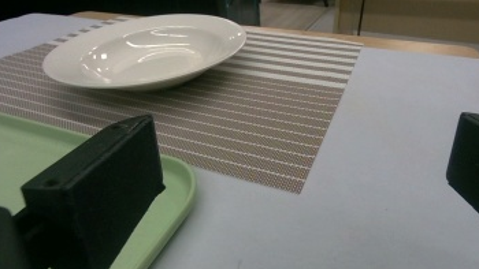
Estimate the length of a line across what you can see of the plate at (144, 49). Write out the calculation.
Real span ≈ 20.3 cm
Edge pixels: (43, 68), (246, 39)
Span in pixels = √((246 − 43)² + (68 − 39)²) = 205 px
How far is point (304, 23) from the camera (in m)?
2.746
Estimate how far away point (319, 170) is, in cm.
21.8
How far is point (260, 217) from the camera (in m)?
0.186
